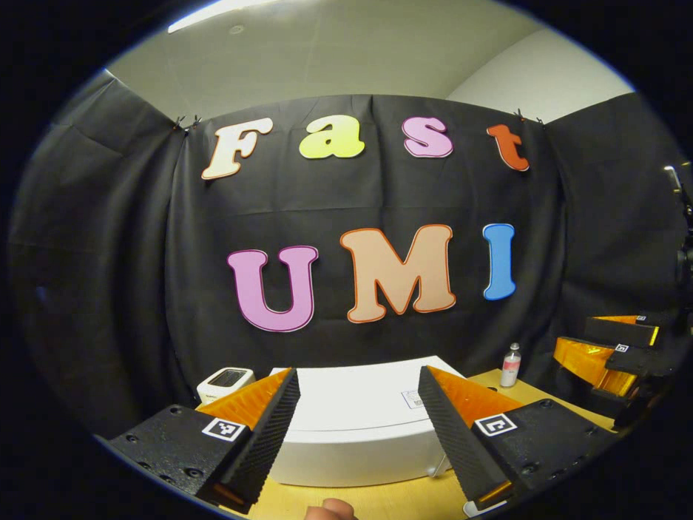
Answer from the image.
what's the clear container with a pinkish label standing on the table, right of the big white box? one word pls Bottle
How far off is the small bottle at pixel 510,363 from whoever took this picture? Seen from the camera, the small bottle at pixel 510,363 lies at a depth of 519 mm.
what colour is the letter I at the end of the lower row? The letter I is blue.
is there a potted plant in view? No, there isn't.
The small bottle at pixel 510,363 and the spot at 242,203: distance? The distance separating the small bottle at pixel 510,363 and the spot at 242,203 is roughly 1014 mm.
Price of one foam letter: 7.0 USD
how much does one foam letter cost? 7.0 USD
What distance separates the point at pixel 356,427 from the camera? The point at pixel 356,427 appears at a camera distance of 248 mm.
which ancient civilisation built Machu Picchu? Machu Picchu was built by the Inca.
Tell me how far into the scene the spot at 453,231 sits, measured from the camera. The spot at 453,231 is at a depth of 695 mm.
